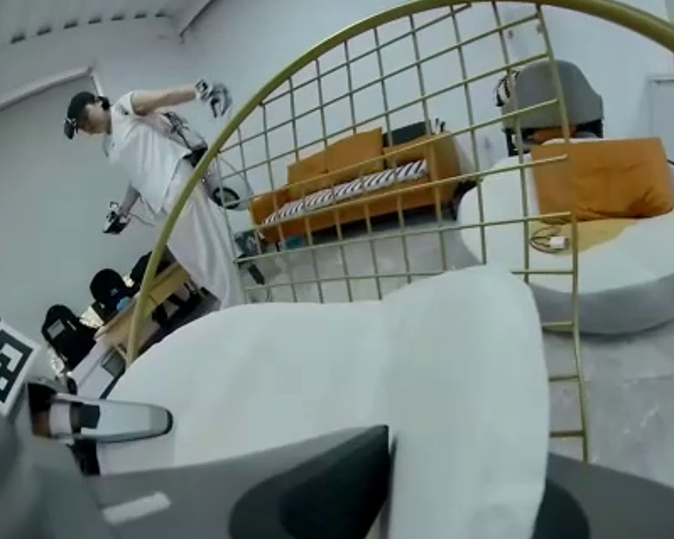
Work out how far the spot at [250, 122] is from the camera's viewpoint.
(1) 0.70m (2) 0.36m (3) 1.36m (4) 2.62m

4

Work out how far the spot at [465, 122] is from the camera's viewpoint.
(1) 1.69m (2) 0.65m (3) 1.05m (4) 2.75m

1

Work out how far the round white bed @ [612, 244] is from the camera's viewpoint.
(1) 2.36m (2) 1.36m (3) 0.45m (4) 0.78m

3

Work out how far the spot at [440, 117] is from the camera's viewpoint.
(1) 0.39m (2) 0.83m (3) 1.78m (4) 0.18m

3

